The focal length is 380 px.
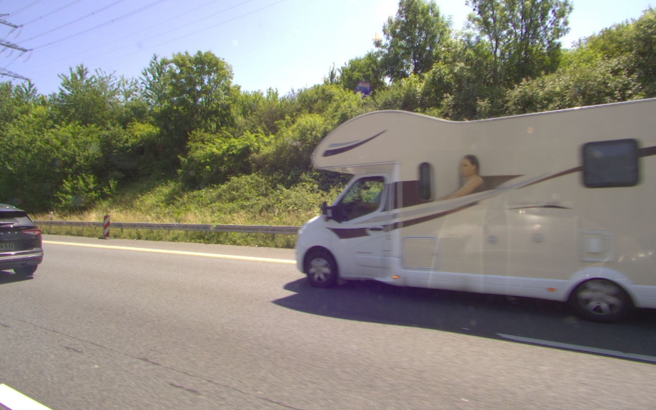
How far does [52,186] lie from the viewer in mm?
30255

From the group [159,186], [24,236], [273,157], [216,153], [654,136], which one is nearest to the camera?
[654,136]

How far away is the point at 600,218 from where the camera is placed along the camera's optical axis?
4.90 metres

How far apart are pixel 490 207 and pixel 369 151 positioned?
2114mm

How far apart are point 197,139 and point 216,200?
25.9ft

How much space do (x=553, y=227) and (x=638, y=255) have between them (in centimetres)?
96

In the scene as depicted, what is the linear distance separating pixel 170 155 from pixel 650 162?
3338 cm

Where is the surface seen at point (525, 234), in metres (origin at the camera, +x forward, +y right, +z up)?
(5.33, 2.75, -0.39)

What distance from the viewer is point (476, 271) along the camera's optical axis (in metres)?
5.62

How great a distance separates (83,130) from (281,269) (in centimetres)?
3059

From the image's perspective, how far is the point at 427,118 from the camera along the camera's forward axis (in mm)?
5986

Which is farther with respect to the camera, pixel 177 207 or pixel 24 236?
pixel 177 207

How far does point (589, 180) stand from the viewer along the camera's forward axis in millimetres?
4934

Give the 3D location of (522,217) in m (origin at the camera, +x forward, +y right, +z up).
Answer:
(5.36, 2.72, -0.17)

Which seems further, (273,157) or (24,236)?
(273,157)

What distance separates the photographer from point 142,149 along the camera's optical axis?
32.4 meters

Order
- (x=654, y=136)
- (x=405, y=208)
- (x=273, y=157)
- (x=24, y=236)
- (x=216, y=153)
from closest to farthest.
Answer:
(x=654, y=136) < (x=405, y=208) < (x=24, y=236) < (x=273, y=157) < (x=216, y=153)

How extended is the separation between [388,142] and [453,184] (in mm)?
1250

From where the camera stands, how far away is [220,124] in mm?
30183

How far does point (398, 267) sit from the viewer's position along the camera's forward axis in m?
6.35

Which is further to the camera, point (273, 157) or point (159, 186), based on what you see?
point (159, 186)

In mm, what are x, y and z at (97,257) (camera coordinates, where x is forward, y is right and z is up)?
(11952, -7163, -1559)

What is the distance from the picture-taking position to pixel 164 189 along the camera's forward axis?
2572cm
